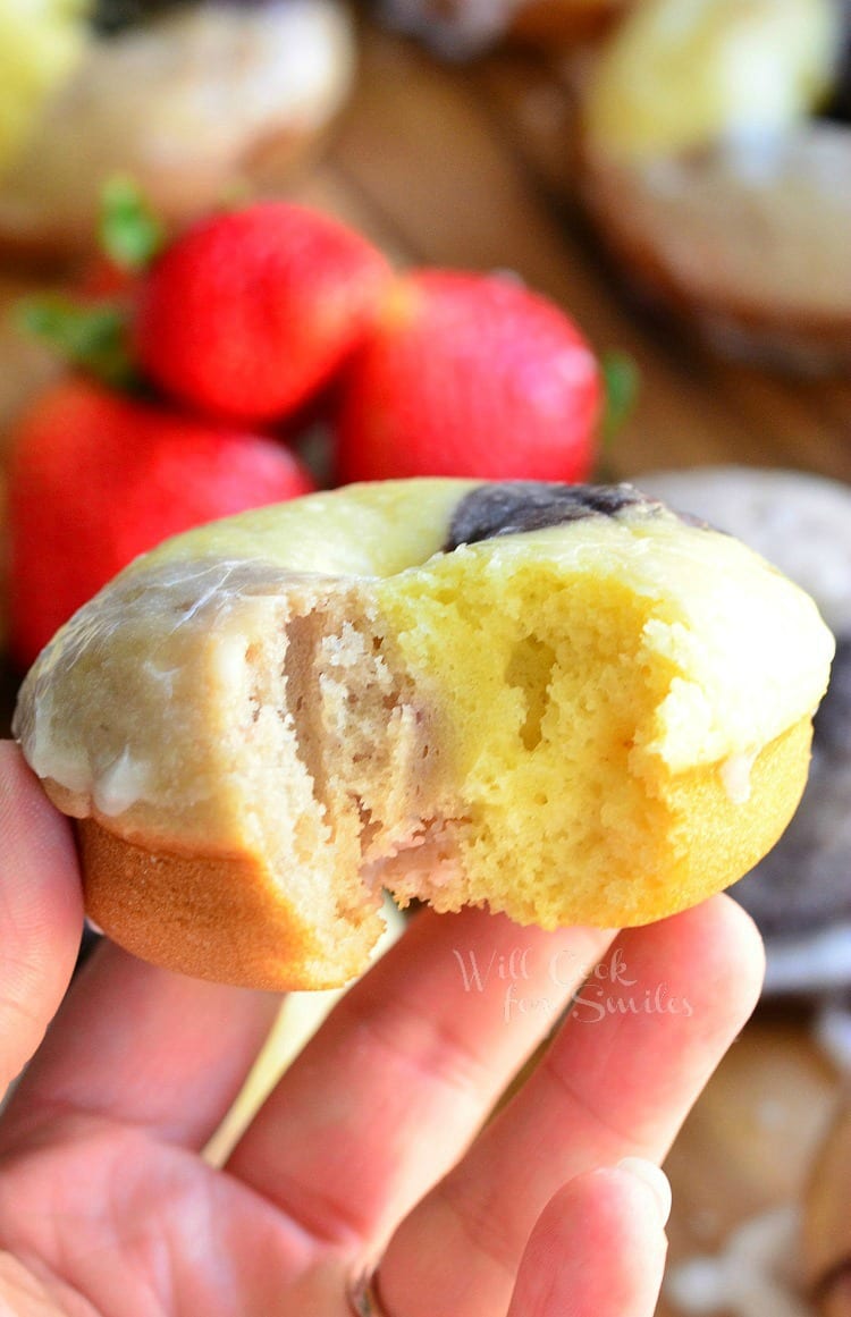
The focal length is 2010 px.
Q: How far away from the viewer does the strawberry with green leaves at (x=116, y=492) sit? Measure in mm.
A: 255 mm
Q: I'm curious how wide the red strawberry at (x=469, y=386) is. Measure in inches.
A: 1.3 in
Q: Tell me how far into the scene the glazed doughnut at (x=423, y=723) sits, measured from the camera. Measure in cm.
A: 18.3 cm
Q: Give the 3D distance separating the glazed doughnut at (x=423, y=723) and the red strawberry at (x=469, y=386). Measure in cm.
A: 8.7 cm
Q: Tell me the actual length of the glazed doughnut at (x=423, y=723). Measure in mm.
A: 71 mm
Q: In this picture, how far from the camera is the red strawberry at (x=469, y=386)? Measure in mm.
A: 259 mm
